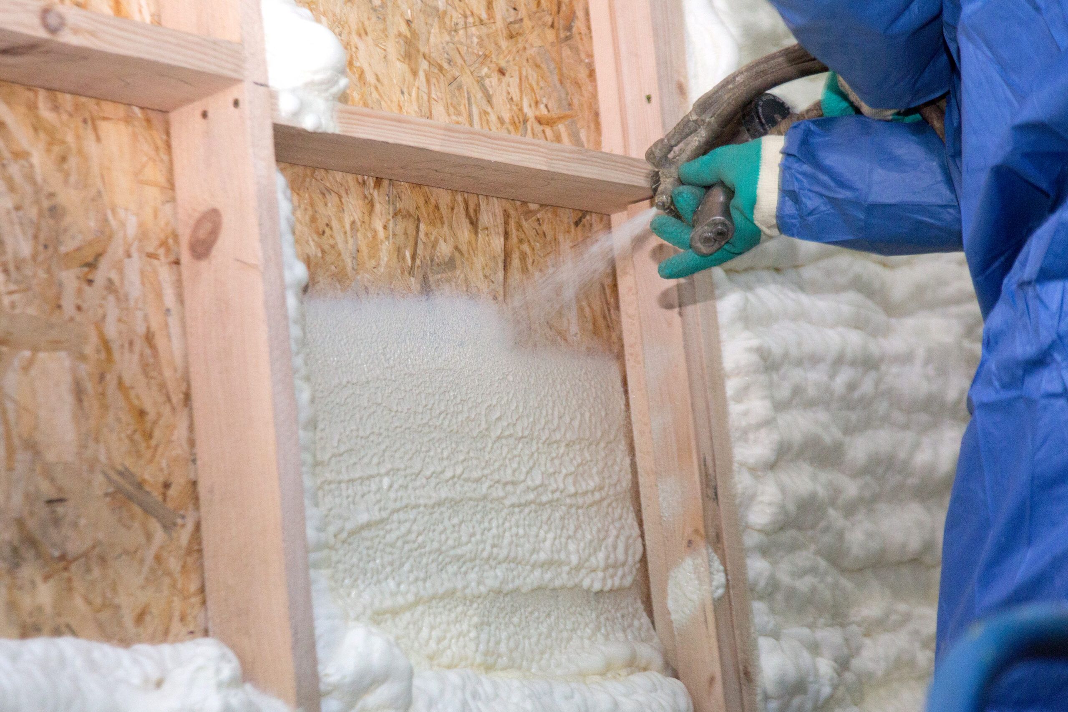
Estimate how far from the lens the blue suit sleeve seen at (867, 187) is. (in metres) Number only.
1.460
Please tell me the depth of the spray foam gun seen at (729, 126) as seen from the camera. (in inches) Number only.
63.9
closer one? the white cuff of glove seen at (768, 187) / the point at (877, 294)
white cuff of glove seen at (768, 187)
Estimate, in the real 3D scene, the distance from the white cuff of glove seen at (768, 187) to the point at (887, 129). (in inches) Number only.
5.3
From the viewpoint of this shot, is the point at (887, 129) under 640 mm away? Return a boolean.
False
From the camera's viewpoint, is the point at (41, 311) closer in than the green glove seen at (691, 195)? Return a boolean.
True
